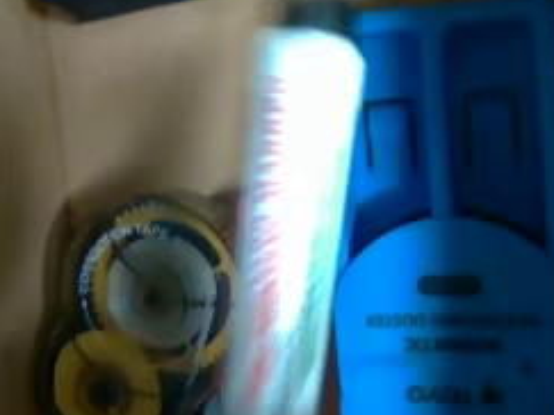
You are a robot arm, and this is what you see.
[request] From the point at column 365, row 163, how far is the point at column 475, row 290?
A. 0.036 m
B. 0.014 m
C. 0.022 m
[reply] A. 0.036 m
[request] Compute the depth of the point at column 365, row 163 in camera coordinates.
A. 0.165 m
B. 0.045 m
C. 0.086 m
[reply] A. 0.165 m
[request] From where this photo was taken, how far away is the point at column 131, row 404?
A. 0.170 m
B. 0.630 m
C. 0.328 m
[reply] A. 0.170 m
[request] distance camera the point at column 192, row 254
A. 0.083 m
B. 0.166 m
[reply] B. 0.166 m
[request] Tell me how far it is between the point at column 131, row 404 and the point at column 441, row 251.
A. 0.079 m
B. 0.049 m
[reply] A. 0.079 m
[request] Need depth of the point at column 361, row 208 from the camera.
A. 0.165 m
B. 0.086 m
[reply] A. 0.165 m
